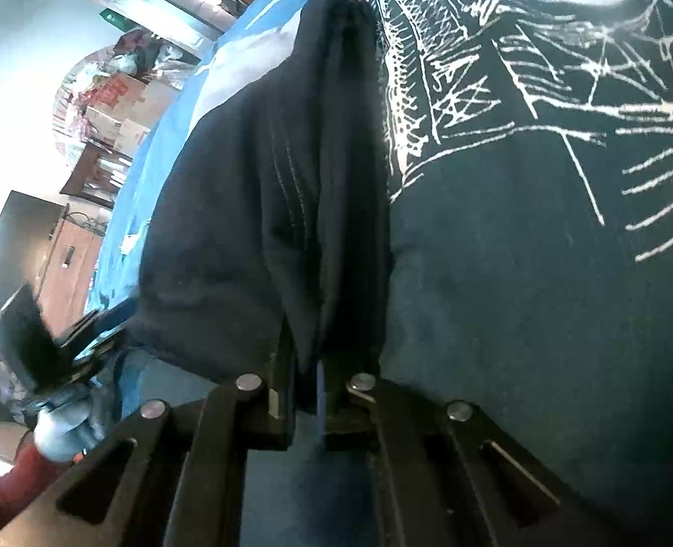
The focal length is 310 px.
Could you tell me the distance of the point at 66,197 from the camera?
128.5cm

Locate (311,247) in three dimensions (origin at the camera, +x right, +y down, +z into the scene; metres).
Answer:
(-0.009, -0.009, 0.108)

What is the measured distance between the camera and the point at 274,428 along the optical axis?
69 mm

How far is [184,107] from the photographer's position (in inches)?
21.81

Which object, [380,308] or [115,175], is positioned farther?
[115,175]

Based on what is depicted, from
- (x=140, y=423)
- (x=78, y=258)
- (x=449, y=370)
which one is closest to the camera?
(x=140, y=423)

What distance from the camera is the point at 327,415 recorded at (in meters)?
0.07

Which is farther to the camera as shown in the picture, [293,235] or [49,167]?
[49,167]

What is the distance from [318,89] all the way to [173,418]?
0.14m

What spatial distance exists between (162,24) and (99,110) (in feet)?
3.15

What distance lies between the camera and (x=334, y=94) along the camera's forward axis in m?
0.12

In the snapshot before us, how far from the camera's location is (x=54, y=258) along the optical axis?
3.420 feet

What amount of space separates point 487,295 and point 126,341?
0.30 m

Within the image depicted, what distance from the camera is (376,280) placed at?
100 millimetres

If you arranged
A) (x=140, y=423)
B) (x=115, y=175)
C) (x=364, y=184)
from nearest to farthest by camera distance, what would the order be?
(x=140, y=423)
(x=364, y=184)
(x=115, y=175)

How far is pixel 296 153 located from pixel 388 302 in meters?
0.07

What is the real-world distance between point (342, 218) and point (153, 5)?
2844mm

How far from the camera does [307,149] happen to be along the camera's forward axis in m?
0.11

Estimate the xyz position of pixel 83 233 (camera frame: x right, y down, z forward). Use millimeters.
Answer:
(-1264, -174, 1160)

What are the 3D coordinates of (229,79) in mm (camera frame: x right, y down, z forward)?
(-93, -173, 224)

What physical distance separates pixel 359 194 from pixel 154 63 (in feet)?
8.21

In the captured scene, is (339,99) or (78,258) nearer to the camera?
(339,99)

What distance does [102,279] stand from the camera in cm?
53.0
